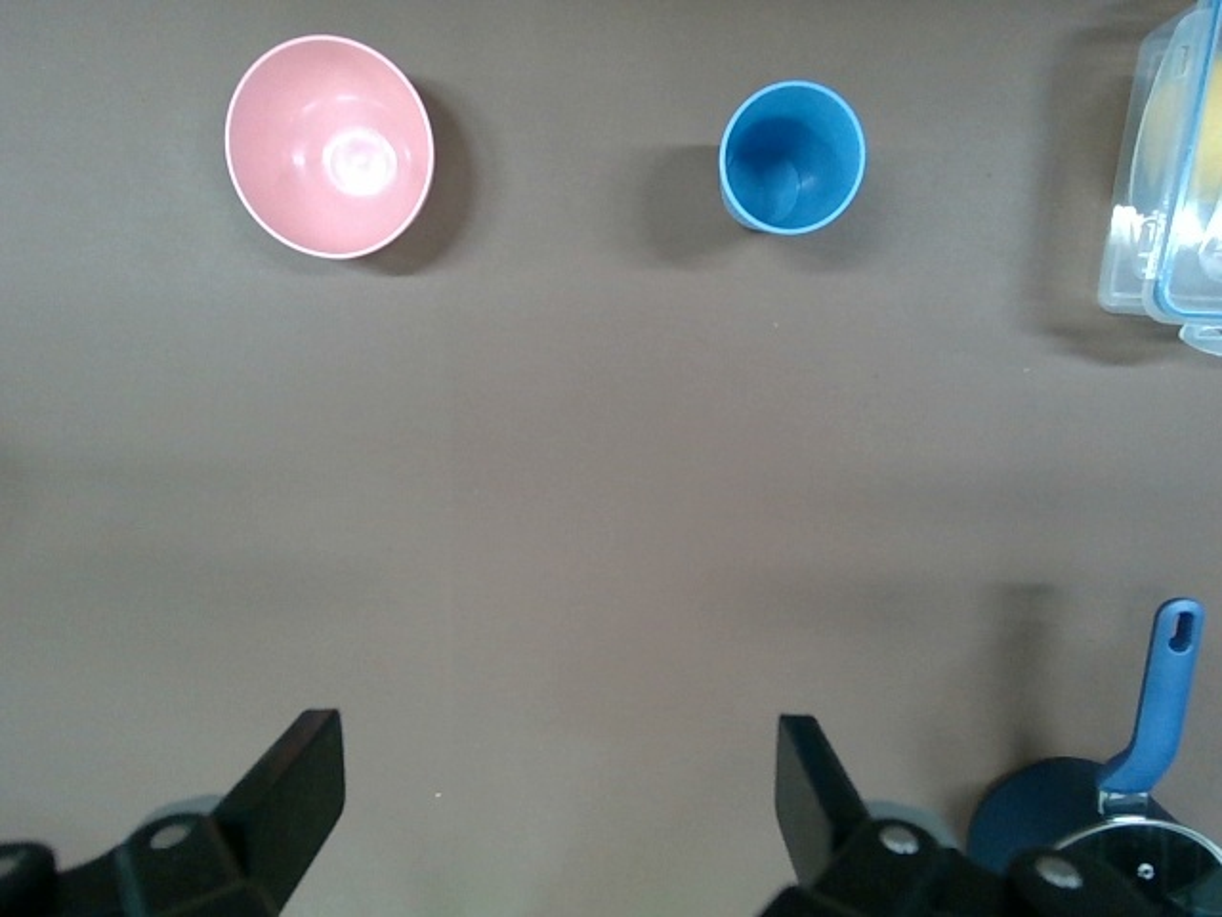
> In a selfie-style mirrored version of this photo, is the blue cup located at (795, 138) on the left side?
yes
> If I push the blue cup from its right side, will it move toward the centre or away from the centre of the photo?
toward the centre
